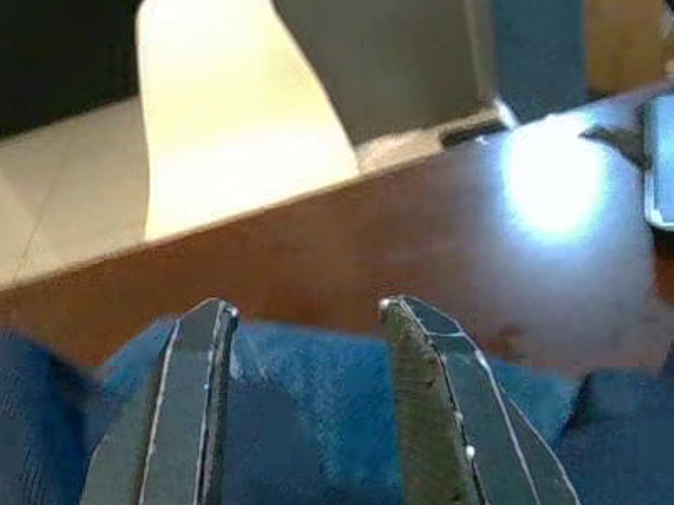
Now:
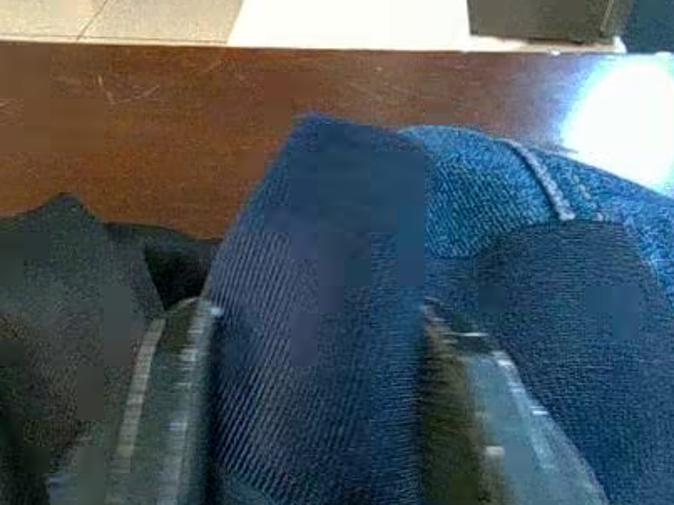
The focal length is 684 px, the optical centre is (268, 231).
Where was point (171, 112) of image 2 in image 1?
[77, 325]
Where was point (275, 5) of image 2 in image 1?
[174, 182]
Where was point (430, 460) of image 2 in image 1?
on the gripper
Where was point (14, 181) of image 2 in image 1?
out of view
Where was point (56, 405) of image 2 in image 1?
out of view
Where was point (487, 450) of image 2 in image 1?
on the gripper
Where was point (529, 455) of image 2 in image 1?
on the gripper
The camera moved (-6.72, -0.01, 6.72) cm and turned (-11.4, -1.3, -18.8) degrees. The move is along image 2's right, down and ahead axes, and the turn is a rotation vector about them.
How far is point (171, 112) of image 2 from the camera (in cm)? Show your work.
In image 1: (77, 325)
Lens distortion: small
Without the rotation = (77, 325) rotated by (11.4, 1.3, 18.8) degrees = (95, 127)
Parallax in x = 95 - 171 = -76 px
Pixels from centre = 95 - 268 = -173 px
Depth = (focal length · move right - pixels from centre · move ahead) / parallax = (684 · (-6.72) - (-173) · 6.72) / (-76) = (-4596.48 - (-1162.56)) / (-76) = -3433.92 / (-76) = 45.2 cm
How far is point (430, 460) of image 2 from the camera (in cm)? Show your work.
In image 1: it moves with the camera, so can't triangulate
Depth by eye ≈ 8.7 cm
